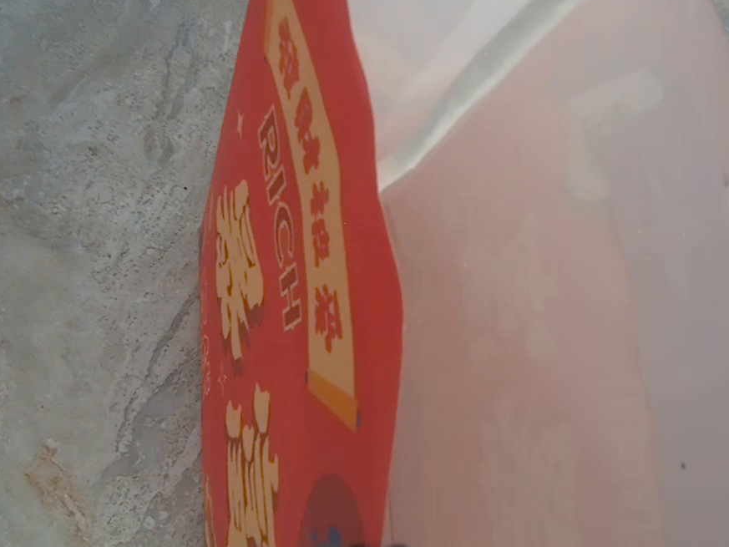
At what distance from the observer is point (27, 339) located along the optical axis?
1.039 feet

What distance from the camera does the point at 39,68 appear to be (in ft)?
1.145

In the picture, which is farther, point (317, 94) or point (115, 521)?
point (115, 521)

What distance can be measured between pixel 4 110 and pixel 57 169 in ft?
0.146

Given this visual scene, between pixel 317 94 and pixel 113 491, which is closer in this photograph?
pixel 317 94

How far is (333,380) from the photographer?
0.108m

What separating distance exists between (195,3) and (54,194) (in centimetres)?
15.7

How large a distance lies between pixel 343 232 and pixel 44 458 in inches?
10.99

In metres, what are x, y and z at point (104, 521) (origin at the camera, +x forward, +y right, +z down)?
(0.310, -0.138, 0.123)

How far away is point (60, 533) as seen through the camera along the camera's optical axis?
0.994 feet

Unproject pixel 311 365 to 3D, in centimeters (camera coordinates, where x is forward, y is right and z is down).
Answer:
(12.0, -1.1, 1.8)

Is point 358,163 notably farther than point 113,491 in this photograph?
No

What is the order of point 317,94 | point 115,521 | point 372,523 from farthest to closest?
point 115,521
point 317,94
point 372,523

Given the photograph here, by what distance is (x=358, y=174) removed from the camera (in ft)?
0.328

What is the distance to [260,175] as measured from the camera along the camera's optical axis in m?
0.152

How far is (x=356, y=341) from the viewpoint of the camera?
0.100 m

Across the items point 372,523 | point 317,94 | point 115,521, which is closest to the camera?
point 372,523

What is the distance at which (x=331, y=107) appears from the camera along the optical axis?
11.0cm

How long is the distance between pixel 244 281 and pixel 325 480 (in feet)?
0.245

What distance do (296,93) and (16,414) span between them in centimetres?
27.1

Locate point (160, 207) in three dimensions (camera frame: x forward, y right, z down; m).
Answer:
(0.353, -0.126, -0.039)

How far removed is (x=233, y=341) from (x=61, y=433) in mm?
186

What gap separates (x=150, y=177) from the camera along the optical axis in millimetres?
355
